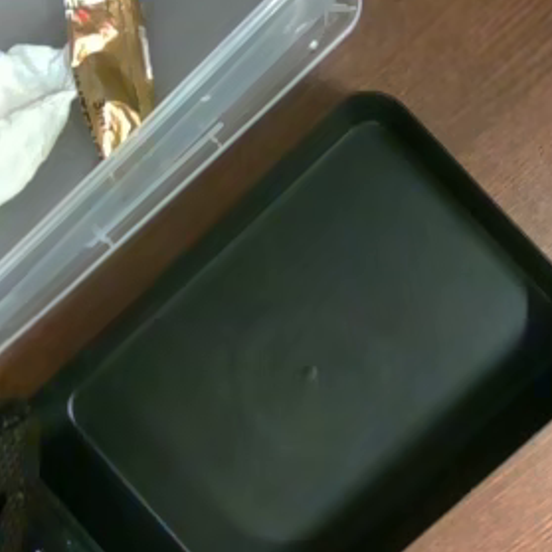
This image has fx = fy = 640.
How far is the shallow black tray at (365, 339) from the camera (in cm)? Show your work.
True span: about 20.2 cm
Opposite edges: (186, 254), (433, 519)
Apparent span = sqrt((433 - 186)^2 + (519 - 254)^2) = 362 px
Distance = focal length * true span / apparent span = 640 * 20.2 / 362 = 35.7 cm
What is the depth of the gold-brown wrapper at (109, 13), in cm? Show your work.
True span: about 3.9 cm
Opposite edges: (67, 21), (140, 9)
Apparent span = sqrt((140 - 67)^2 + (21 - 9)^2) = 74 px
Distance = focal length * true span / apparent span = 640 * 3.9 / 74 = 33.7 cm
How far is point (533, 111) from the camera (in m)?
0.356
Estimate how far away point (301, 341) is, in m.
0.363
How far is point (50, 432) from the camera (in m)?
0.373
